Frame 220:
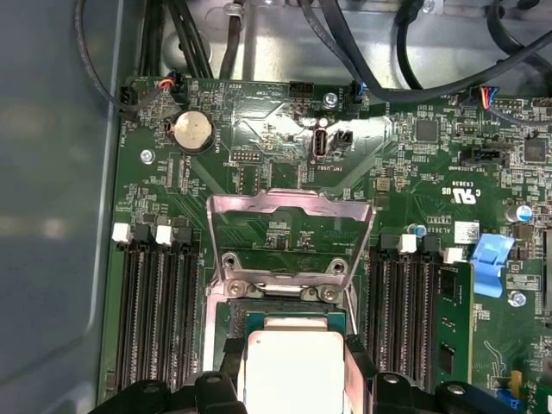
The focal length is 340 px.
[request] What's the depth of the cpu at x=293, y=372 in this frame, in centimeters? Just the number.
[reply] 14.4
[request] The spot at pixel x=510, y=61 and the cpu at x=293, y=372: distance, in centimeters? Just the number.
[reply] 18.1
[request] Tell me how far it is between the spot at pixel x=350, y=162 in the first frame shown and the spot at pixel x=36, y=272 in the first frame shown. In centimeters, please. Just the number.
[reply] 14.8
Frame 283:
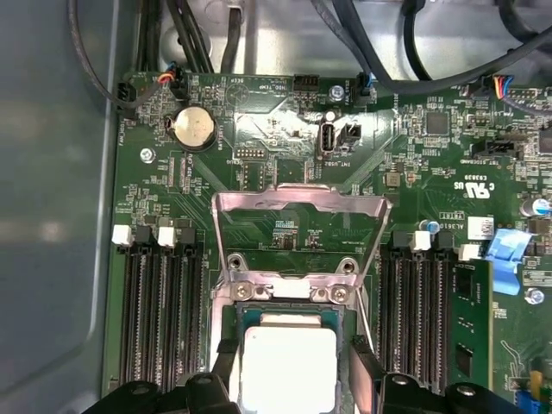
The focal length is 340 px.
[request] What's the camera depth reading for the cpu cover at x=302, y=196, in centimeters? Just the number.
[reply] 17.1
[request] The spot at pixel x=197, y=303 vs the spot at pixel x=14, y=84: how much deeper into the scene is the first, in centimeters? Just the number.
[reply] 5.6
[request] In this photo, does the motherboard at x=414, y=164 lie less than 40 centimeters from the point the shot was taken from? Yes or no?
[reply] Yes.
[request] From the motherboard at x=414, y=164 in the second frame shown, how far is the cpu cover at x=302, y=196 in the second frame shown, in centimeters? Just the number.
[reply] 5.9
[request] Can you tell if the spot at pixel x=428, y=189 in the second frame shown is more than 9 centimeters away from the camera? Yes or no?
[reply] Yes.
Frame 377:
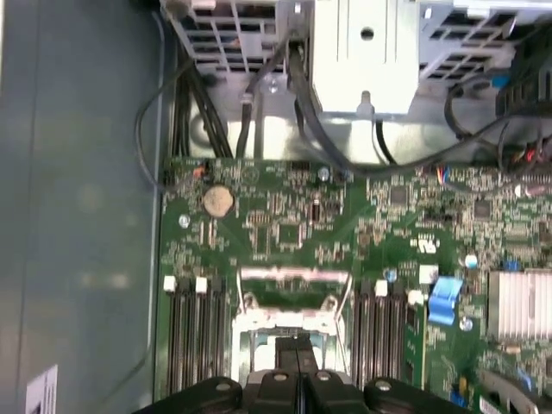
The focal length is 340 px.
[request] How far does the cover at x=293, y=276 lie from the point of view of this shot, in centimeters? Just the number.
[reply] 23.3
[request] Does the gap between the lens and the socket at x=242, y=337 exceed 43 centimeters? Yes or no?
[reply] No.
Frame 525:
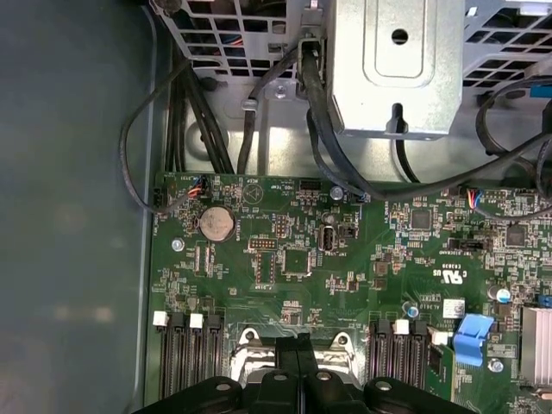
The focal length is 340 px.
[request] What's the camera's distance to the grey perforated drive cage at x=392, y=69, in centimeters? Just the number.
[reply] 12.6
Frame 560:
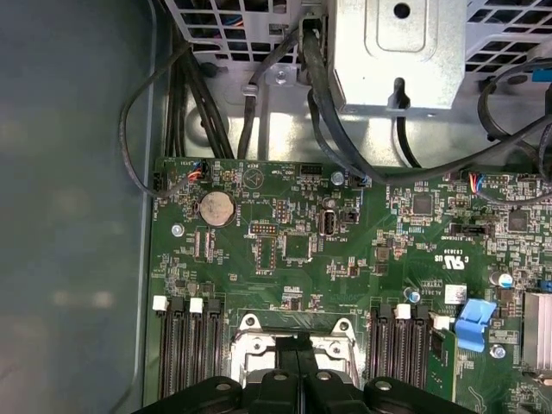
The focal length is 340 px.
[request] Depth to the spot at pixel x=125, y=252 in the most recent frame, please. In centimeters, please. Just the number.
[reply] 18.1
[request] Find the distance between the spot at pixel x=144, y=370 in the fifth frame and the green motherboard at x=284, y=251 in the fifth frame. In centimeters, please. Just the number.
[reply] 11.1
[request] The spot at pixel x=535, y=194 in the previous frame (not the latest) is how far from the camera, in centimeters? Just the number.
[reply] 20.6
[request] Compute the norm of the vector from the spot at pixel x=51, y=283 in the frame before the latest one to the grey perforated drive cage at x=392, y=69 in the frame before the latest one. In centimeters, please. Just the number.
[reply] 14.7
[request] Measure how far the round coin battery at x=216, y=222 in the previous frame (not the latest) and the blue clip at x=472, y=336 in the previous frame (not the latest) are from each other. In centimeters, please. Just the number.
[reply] 16.6
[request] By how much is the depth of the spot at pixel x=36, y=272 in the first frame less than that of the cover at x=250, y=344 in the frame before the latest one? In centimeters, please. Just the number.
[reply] 7.6
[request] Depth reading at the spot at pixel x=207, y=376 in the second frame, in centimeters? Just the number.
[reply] 10.5
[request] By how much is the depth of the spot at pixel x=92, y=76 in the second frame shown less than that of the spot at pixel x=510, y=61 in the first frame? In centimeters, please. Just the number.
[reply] 2.6
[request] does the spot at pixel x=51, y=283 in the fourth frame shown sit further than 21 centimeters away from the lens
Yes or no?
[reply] No.
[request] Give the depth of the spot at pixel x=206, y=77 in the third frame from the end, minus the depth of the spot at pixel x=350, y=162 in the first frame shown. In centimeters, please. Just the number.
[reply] 7.0
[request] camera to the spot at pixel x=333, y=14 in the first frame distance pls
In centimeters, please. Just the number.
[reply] 12.6
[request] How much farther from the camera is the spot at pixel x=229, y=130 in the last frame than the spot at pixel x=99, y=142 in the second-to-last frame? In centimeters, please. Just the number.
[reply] 7.6
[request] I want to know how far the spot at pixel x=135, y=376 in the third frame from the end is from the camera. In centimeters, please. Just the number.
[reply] 20.6
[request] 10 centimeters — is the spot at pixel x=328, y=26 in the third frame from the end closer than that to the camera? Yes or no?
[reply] No.
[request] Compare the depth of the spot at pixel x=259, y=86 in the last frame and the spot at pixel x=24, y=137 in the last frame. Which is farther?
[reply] spot at pixel x=259, y=86 in the last frame
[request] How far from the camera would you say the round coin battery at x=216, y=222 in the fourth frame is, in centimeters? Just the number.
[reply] 20.2
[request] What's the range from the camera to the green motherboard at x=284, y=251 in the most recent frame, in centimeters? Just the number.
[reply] 20.5
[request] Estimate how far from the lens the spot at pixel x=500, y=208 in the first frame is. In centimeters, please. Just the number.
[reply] 17.8
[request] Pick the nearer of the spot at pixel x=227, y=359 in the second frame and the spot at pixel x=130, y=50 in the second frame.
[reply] spot at pixel x=227, y=359 in the second frame
